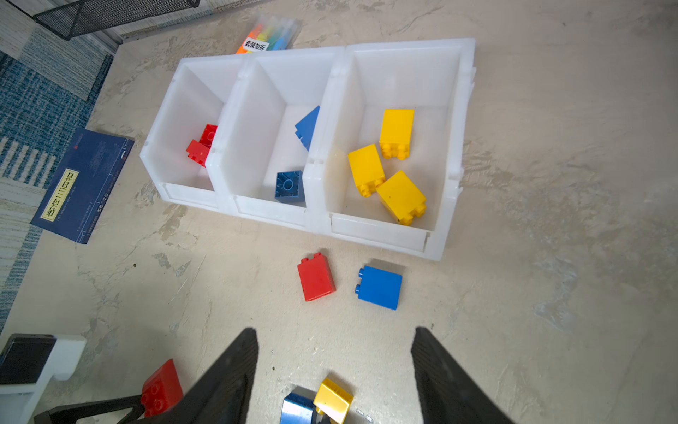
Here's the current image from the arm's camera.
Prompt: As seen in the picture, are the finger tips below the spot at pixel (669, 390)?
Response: No.

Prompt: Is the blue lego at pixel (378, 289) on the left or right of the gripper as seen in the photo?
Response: Horizontally, the blue lego at pixel (378, 289) is offset from the gripper to the right.

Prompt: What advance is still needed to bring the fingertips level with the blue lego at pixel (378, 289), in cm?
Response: The along-axis distance from the fingertips to the blue lego at pixel (378, 289) works out to 11.6 centimeters.

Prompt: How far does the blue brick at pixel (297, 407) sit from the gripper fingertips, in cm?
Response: Right now, the blue brick at pixel (297, 407) is 18.8 centimeters from the gripper tips.

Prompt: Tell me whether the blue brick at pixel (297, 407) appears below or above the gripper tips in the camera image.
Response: The blue brick at pixel (297, 407) appears below the gripper tips in the camera image.

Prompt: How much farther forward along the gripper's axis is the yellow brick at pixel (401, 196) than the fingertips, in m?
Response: The along-axis distance from the fingertips to the yellow brick at pixel (401, 196) works out to 0.153 meters.

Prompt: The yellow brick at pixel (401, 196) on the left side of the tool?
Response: No.

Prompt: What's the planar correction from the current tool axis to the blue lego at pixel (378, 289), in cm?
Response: Aligning the claw with the blue lego at pixel (378, 289) in the tool frame takes 4.5 centimeters to the right and 8.5 centimeters down.

